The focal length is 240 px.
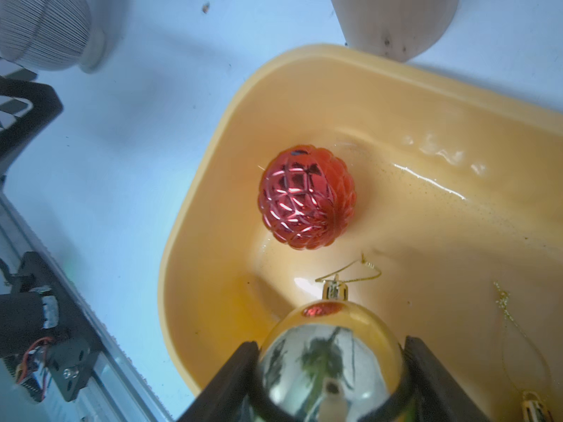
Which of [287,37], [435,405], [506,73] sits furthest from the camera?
[287,37]

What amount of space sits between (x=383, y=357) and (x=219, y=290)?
0.386ft

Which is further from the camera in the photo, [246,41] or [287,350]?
[246,41]

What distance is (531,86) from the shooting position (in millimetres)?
117

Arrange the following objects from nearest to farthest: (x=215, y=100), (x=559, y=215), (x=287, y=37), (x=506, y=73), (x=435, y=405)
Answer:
(x=435, y=405)
(x=559, y=215)
(x=506, y=73)
(x=287, y=37)
(x=215, y=100)

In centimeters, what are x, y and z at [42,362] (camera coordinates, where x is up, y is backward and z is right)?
(-15.0, -27.8, -25.0)

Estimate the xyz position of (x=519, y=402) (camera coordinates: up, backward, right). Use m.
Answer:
(-0.089, -0.100, 0.117)

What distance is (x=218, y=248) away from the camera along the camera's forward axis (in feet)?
0.522

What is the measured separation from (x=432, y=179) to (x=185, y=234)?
14.5 cm

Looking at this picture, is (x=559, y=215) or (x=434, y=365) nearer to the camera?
(x=434, y=365)

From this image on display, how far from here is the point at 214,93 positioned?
0.746 feet

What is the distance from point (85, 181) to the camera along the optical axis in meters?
0.311

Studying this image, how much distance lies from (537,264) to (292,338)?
130 mm

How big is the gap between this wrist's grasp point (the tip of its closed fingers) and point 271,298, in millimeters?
83

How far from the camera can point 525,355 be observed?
0.101m

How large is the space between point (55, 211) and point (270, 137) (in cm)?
33.7

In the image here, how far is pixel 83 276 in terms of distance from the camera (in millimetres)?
287

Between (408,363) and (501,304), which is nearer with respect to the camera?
(408,363)

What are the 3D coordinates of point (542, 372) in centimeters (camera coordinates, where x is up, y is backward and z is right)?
(-7.3, -9.8, 12.6)

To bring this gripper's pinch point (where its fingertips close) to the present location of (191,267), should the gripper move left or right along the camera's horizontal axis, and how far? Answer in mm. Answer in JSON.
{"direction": "left", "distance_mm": 69}

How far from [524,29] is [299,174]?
153 millimetres

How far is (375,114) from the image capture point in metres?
0.122

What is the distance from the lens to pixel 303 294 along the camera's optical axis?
6.33 inches

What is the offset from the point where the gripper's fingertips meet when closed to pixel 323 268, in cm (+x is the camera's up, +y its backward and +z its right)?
(1.7, -6.5, 1.3)

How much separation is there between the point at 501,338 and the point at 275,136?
160 mm

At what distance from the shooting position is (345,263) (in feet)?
0.492

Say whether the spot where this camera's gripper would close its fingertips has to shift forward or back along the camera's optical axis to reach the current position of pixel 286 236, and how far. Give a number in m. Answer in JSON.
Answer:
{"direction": "forward", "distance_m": 0.032}
